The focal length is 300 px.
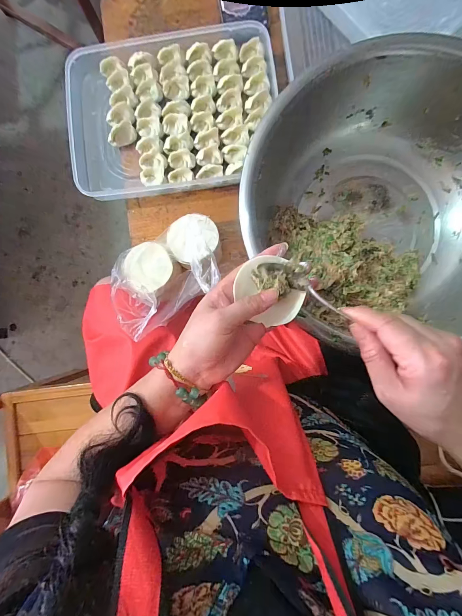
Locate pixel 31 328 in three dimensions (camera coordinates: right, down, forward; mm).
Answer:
(-724, 74, 1069)

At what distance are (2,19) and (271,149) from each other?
1.494 metres

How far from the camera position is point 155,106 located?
1.637 feet

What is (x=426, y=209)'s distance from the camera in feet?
1.578

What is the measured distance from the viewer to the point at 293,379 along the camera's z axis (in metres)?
0.434

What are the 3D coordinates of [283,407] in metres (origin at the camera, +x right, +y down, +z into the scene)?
(0.051, 0.098, 0.290)

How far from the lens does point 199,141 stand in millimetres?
486

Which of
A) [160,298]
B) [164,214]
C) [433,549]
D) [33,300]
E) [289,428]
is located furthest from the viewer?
[33,300]

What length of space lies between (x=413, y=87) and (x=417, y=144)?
8.3 cm

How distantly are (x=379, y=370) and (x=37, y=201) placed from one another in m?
1.288

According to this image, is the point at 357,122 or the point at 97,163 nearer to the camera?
the point at 357,122

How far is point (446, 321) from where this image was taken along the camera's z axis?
0.416 meters

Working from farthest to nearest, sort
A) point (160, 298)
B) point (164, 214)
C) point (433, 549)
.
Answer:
point (164, 214), point (160, 298), point (433, 549)

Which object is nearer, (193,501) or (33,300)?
(193,501)

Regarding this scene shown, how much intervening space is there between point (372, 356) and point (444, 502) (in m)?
0.547

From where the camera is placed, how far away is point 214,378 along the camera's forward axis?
0.963 feet

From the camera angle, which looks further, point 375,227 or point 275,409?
point 375,227

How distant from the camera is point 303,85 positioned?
35.3cm

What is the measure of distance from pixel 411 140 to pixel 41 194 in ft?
3.940

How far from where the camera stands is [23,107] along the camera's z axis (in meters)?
1.103

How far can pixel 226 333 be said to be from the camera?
267 mm

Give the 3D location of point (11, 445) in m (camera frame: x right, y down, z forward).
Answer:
(-0.482, 0.302, 0.648)

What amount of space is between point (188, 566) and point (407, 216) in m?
0.534
